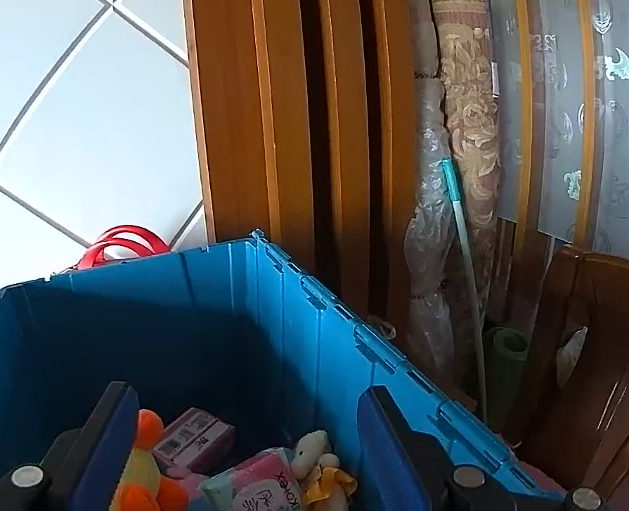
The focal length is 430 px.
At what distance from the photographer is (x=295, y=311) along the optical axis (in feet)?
1.615

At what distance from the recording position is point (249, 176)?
0.837 meters

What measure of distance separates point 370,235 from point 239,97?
0.443m

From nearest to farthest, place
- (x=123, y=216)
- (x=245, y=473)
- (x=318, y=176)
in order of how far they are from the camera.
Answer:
1. (x=245, y=473)
2. (x=123, y=216)
3. (x=318, y=176)

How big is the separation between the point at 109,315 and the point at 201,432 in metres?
0.219

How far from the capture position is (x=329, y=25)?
2.571 feet

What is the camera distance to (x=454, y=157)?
1080 mm

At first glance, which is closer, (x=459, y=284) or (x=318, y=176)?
(x=318, y=176)

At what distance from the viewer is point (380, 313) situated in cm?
111.9

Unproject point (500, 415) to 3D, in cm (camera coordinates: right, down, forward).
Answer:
(58.4, 46.9, 116.7)

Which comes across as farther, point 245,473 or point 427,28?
point 427,28

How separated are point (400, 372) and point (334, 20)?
73.1cm

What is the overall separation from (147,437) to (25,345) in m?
0.316

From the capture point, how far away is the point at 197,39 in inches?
27.50

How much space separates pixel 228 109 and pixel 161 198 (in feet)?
0.789

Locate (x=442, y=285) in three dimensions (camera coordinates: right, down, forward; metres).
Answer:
(0.366, 0.082, 1.194)

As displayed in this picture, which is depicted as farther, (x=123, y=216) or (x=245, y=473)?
(x=123, y=216)

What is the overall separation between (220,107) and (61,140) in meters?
0.320

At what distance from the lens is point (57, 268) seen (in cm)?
77.8

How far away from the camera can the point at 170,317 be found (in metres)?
0.603

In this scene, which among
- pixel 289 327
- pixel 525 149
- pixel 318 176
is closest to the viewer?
pixel 289 327

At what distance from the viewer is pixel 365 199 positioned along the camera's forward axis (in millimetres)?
955

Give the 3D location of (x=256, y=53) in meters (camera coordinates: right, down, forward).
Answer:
(-0.098, -0.387, 0.759)
